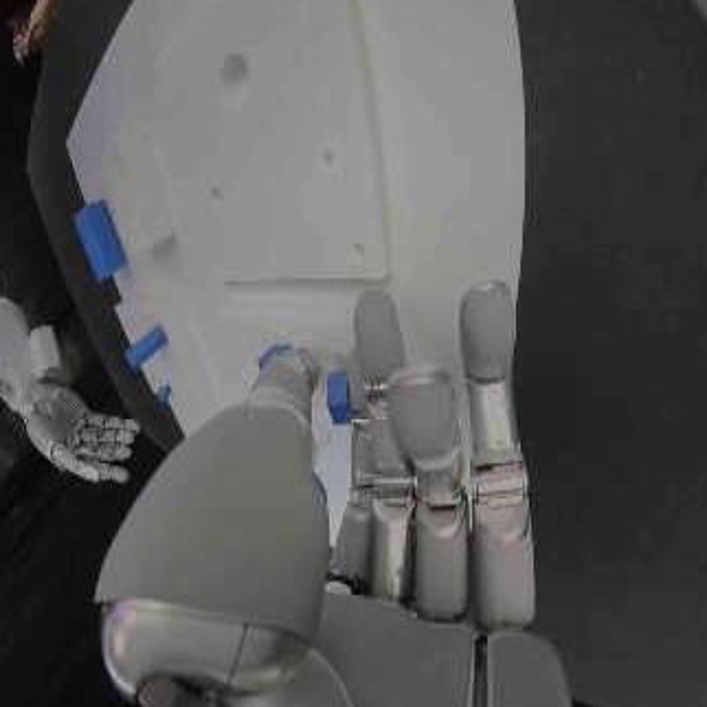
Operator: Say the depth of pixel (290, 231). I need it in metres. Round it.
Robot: I'd estimate 0.13 m.
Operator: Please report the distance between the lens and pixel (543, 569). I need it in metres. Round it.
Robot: 0.15 m from the camera.
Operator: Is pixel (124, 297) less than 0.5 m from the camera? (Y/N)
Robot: Y.
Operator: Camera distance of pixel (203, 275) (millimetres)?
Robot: Maybe 181 mm.
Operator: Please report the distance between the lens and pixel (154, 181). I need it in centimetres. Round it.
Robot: Roughly 16 cm from the viewpoint.
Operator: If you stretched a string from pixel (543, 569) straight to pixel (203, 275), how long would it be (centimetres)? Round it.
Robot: Around 27 cm, point to point.
